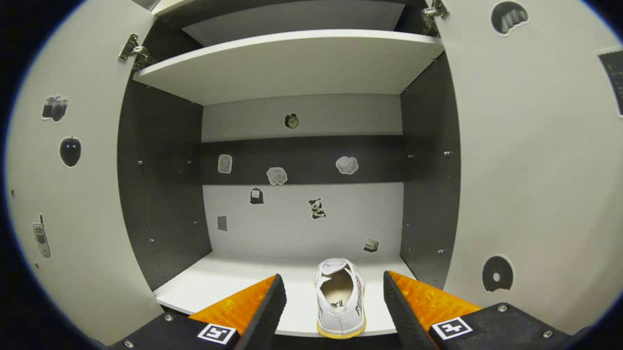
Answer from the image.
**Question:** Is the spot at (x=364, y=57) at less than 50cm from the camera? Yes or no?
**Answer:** Yes.

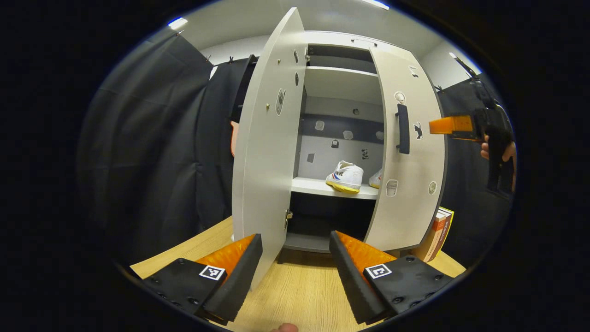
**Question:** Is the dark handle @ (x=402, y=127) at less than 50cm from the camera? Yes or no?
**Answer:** Yes.

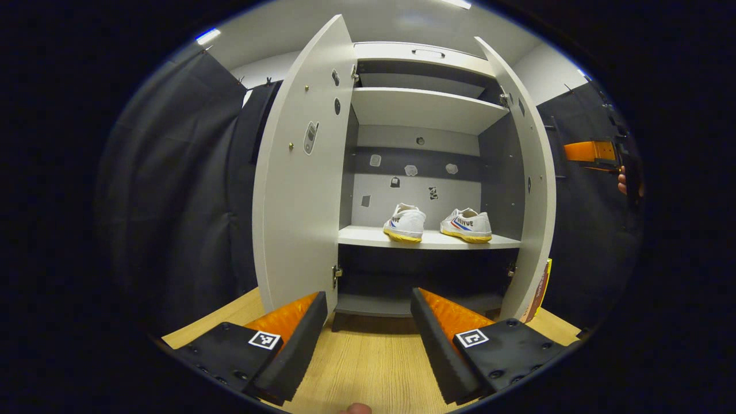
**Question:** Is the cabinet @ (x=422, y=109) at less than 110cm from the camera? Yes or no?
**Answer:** Yes.

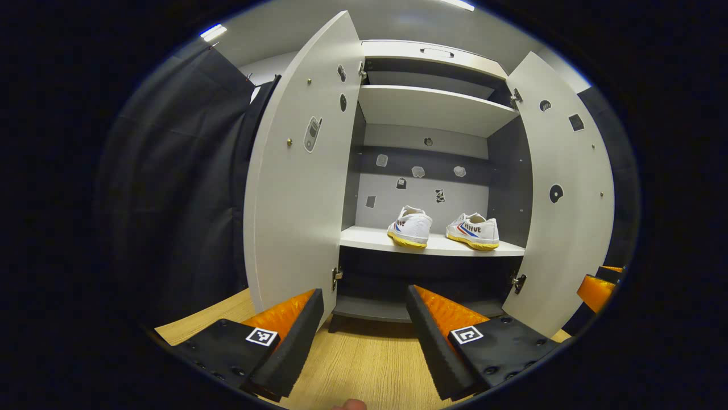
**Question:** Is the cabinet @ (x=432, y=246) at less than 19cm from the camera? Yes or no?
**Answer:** No.

